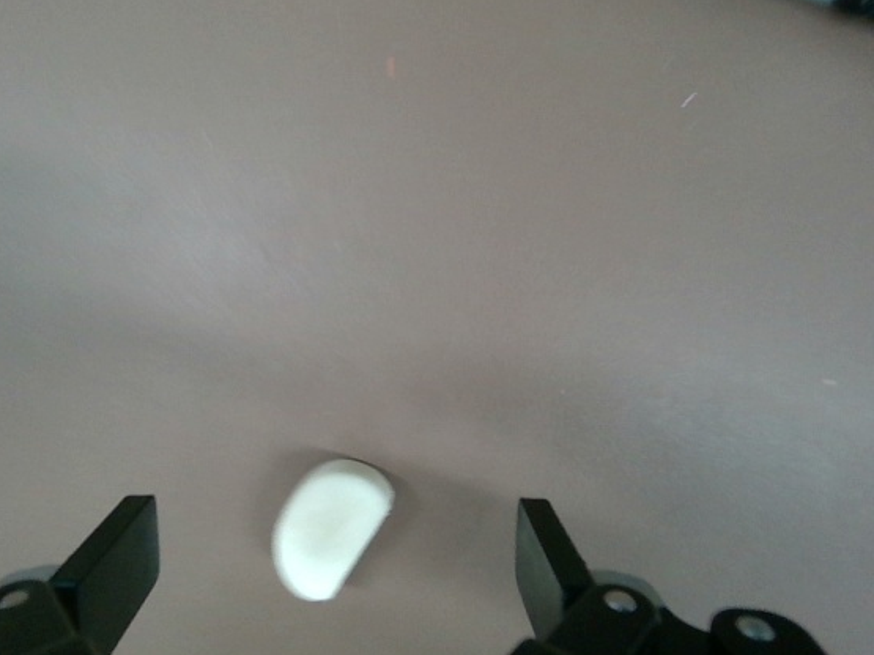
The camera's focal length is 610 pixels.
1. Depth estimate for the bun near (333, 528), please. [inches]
Somewhere near 11.0 inches.
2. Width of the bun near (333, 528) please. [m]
I'd estimate 0.043 metres.
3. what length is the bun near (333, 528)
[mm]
I'd guess 67 millimetres.
